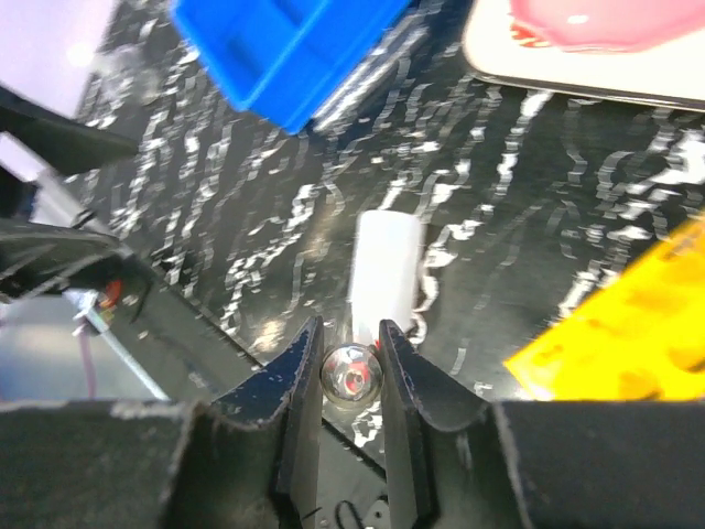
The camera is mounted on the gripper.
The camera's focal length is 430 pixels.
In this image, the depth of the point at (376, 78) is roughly 45.0 cm.
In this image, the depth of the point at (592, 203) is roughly 34.2 cm.
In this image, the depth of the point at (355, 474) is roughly 42.1 cm.
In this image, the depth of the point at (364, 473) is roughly 41.6 cm.
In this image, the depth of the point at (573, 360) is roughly 32.5 cm.
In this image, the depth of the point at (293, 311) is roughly 47.7 cm.
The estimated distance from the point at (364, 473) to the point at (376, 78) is 39.9 cm.
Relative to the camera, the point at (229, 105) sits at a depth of 55.7 cm.
